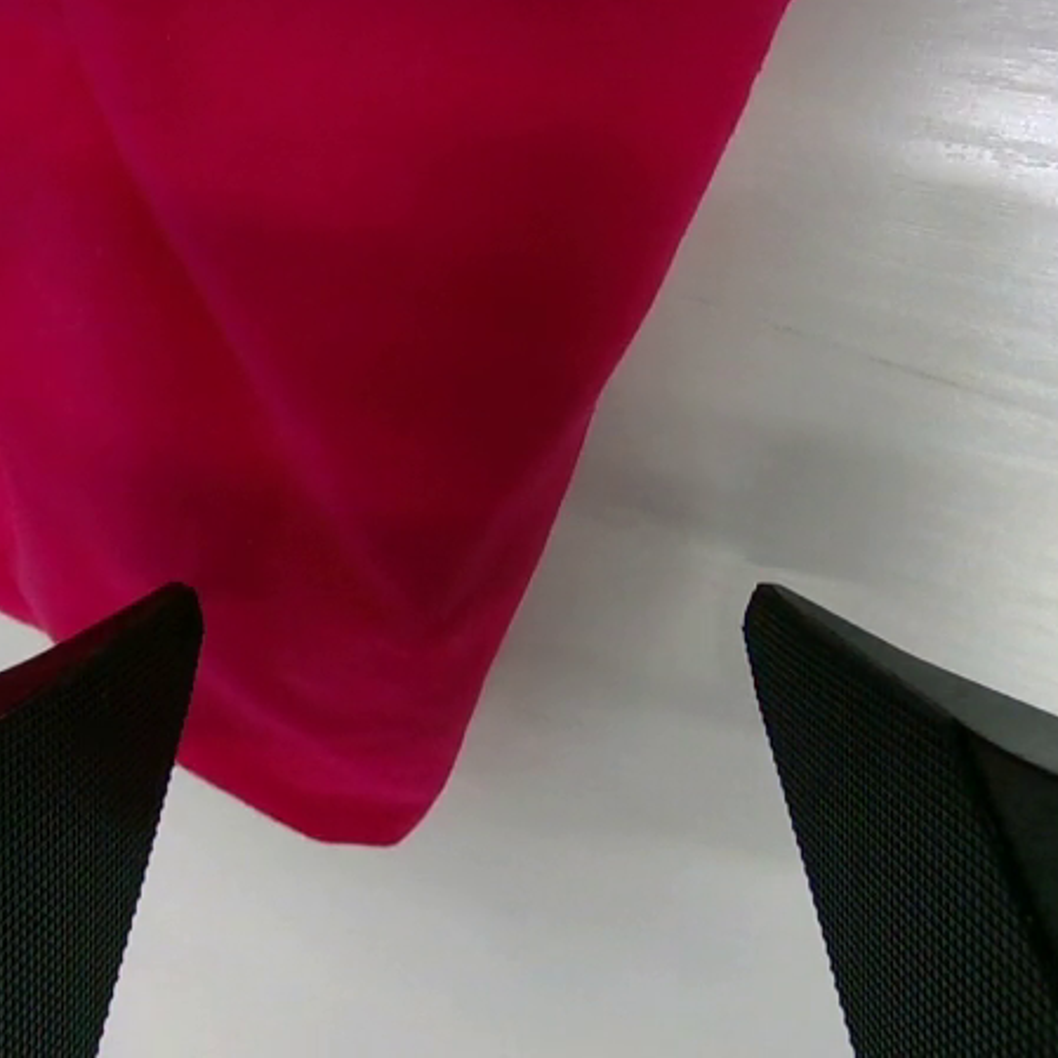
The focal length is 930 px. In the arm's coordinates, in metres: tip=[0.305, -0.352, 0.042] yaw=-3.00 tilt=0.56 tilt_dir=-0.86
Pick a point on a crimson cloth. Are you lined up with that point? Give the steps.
Crimson cloth: pixel (225, 258)
Going straight down, the gripper lands at: (491, 581)
Error right in the image ≈ -0.036 m
Error up in the image ≈ 0.055 m
Image right, in the arm's axes = (cos(yaw), sin(yaw)) = (cos(-3.00), sin(-3.00)) = (-0.990, -0.141)
Image up, in the arm's axes = (-sin(yaw), cos(yaw)) = (0.141, -0.990)
Move = error right × image right + error up × image up = -0.036 × (-0.990, -0.141) + 0.055 × (0.141, -0.990) = (0.043, -0.049) m
New position = tip + move = (0.305, -0.352) + (0.043, -0.049) = (0.348, -0.401) m
Distance to move = √(0.043² + (-0.049)²) = 0.065 m
Lined up (within 0.02 m)? 0.065 ≥ 0.02, so no
